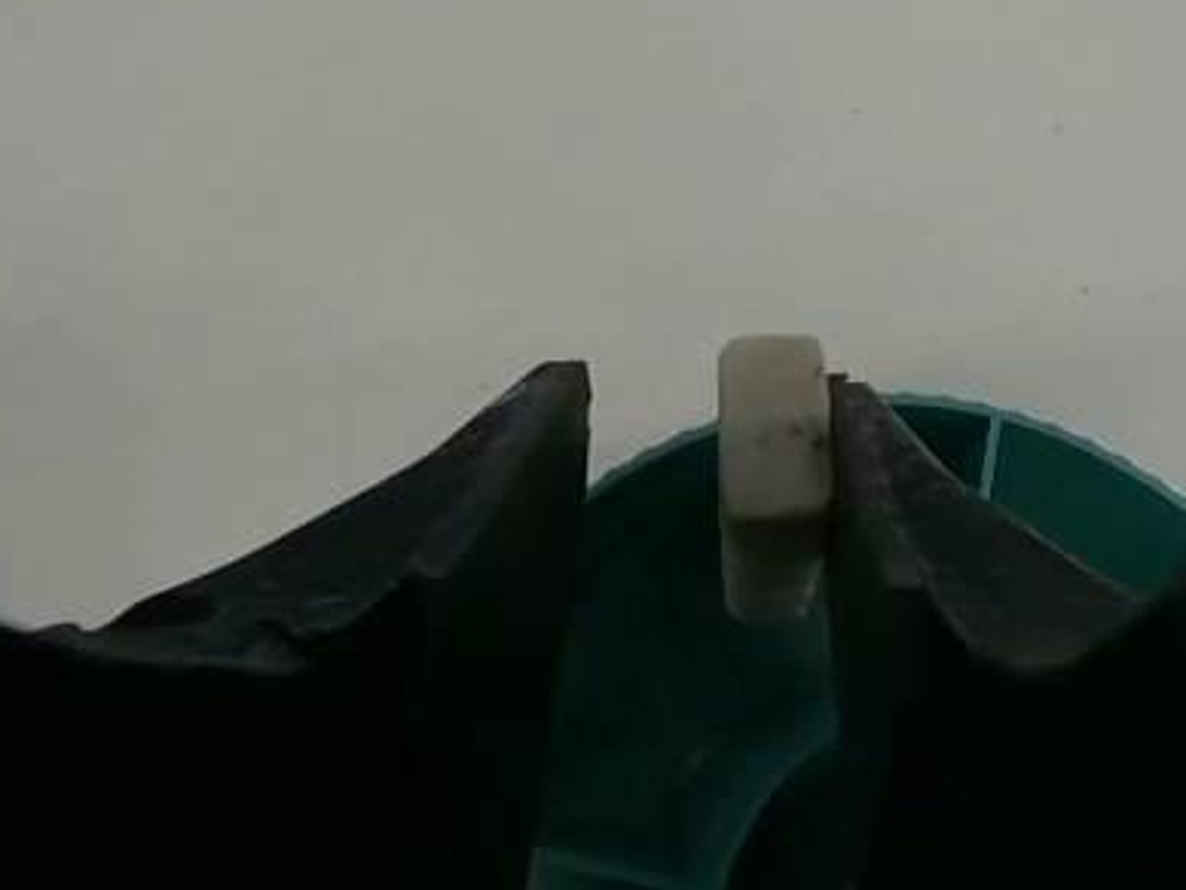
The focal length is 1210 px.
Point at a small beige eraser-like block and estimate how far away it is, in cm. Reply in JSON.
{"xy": [777, 460], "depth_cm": 12.7}
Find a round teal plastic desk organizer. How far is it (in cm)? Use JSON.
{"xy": [695, 717], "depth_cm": 18.8}
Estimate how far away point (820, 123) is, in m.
0.31
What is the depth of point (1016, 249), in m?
0.30
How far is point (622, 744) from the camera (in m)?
0.19
